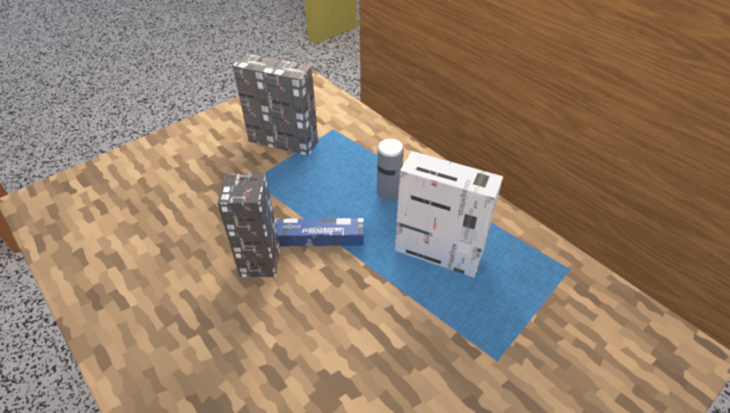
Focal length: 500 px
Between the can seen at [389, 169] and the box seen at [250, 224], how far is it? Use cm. 31.5cm
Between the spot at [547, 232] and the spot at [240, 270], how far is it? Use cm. 61.1cm
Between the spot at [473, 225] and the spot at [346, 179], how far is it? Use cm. 37.3cm
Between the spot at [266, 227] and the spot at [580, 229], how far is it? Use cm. 80.1cm
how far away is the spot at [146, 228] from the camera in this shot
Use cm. 103.5cm
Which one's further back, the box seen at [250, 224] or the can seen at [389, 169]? the can
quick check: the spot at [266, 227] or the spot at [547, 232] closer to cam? the spot at [266, 227]
